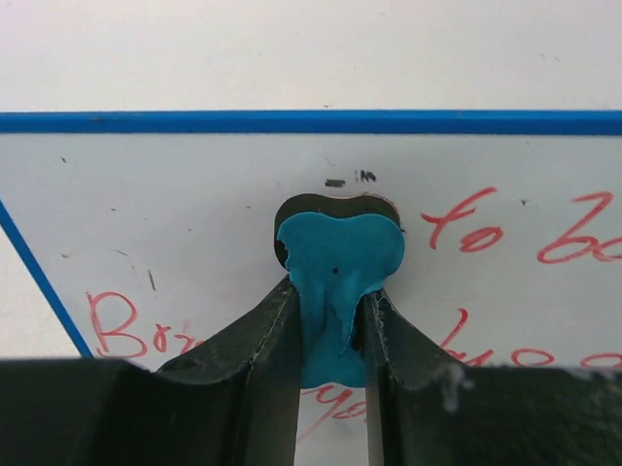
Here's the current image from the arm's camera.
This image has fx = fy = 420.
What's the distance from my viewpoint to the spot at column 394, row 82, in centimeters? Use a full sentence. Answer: The camera is separated from the spot at column 394, row 82 by 40.6 cm.
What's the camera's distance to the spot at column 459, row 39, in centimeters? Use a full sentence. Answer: Relative to the camera, the spot at column 459, row 39 sits at a depth of 44.0 cm.
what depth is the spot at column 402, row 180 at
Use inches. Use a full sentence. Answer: The spot at column 402, row 180 appears at a camera distance of 5.0 in.
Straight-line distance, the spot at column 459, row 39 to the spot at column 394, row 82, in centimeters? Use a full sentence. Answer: The distance of the spot at column 459, row 39 from the spot at column 394, row 82 is about 10.5 cm.
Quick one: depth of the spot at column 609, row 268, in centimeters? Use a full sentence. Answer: The range from the camera to the spot at column 609, row 268 is 12.6 cm.
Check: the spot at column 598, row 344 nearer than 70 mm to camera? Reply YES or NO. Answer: NO
